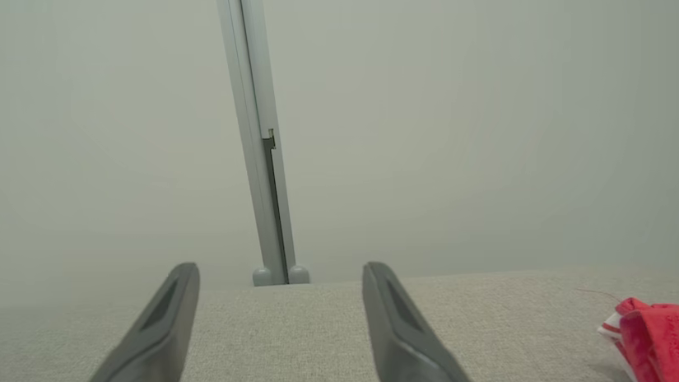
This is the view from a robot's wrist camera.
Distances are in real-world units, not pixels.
As the crow flies, the point at <245, 128> to the point at <275, 190> is 0.12 m.
In this photo, of the point at <620, 139> and the point at <281, 343>, the more distant one is the point at <620, 139>.
The camera is separated from the point at <275, 190> by 0.74 m.
